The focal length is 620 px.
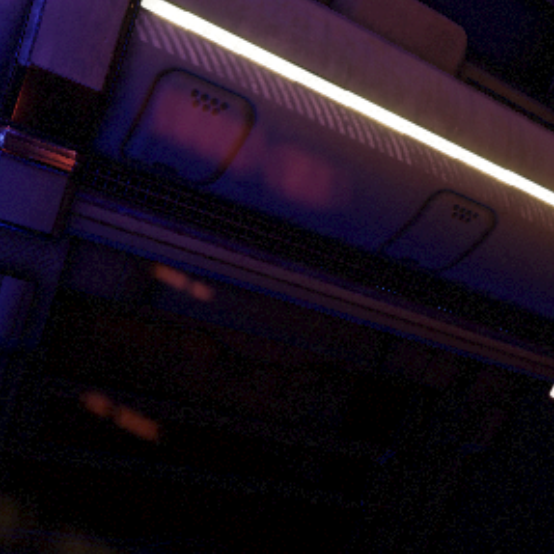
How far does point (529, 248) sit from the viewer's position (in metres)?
4.70

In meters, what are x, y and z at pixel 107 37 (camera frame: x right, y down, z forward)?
(-0.80, -1.09, 2.87)

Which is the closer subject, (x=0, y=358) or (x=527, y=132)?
(x=0, y=358)

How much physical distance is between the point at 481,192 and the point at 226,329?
201cm

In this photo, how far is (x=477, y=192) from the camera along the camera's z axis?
4.32 m

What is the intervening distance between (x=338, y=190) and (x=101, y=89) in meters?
1.59

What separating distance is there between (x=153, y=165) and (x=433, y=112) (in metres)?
1.72

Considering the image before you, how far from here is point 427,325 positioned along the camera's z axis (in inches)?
191

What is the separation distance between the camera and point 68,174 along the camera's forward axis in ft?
10.1

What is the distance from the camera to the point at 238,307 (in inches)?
194

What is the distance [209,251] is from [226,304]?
1077mm

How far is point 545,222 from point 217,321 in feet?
7.70

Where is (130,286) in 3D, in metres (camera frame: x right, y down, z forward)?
(-1.06, 0.07, 4.29)

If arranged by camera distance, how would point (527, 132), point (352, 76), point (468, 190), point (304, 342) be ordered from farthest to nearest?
point (304, 342) > point (527, 132) > point (468, 190) > point (352, 76)

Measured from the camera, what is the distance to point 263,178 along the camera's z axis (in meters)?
3.72

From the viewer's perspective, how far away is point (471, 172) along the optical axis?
4.28 m

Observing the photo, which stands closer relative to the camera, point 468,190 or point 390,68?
point 390,68

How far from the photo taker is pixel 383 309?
4.61 m

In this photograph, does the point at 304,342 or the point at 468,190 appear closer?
the point at 468,190

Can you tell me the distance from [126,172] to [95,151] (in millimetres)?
253

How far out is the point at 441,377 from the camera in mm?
5872

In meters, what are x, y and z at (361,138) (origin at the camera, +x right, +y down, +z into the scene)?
(0.44, -0.77, 3.81)

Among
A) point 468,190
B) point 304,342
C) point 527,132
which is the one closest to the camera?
point 468,190
